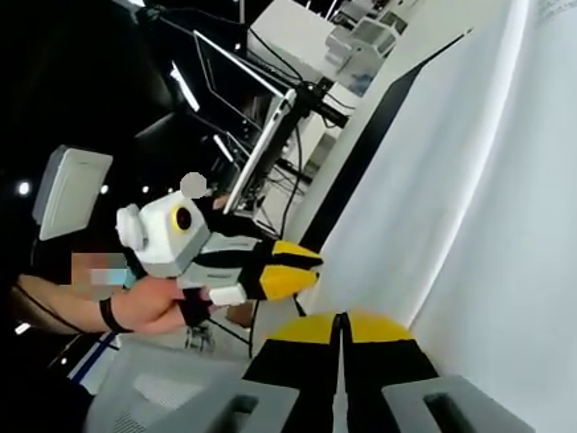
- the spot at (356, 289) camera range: 6.2 in
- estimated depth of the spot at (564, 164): 2.1 in
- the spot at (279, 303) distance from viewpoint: 12.4 in
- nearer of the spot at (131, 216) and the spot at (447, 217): the spot at (447, 217)
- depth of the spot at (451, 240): 3.9 in
